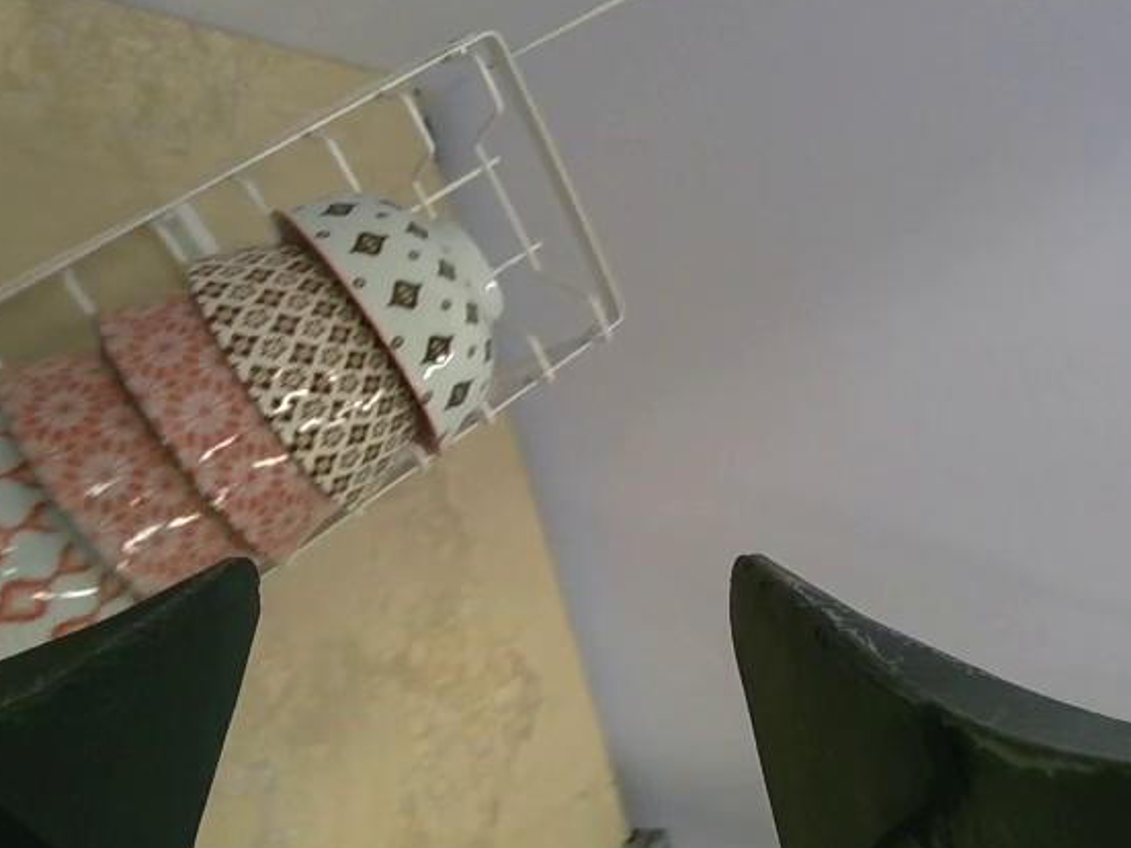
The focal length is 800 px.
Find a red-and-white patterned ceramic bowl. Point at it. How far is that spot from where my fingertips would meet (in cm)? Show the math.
Where the fingertips would meet: at (492, 575), depth ~ 14.8 cm
Red-and-white patterned ceramic bowl: at (91, 449), depth ~ 24.9 cm
Ahead = object depth - fingertip depth = 24.9 - 14.8 = 10.1 cm
Right of the fingertips ~ -13.2 cm
Down from the fingertips ~ -2.2 cm
Straight-line distance = sqrt(ahead**2 + right**2 + down**2) = sqrt(10.1**2 + (-13.2)**2 + (-2.2)**2) = 16.8 cm
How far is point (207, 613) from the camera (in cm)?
12.4
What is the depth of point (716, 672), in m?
0.711
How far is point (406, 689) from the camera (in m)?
0.524
